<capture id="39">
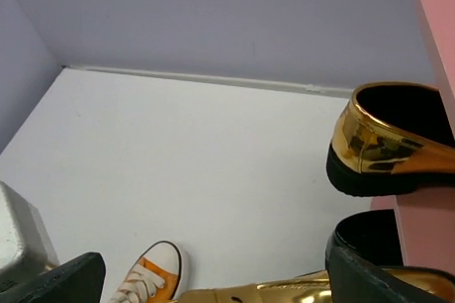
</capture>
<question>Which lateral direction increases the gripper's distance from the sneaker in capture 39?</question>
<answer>right</answer>
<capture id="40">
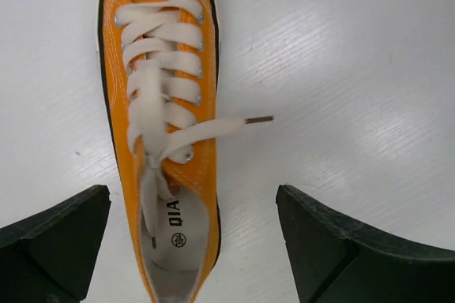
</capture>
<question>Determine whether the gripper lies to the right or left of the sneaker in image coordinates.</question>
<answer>right</answer>
